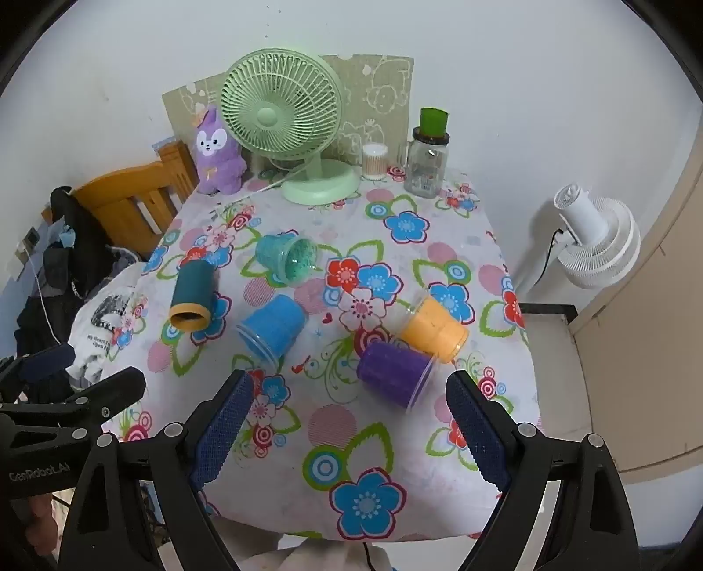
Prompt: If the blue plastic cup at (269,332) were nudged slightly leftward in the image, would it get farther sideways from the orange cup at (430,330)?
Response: Yes

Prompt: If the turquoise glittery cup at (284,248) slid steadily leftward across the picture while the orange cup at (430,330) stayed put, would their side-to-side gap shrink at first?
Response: No

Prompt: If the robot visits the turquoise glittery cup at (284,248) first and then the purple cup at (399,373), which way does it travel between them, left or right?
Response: Right

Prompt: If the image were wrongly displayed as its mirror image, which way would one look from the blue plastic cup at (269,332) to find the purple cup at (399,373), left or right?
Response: Left

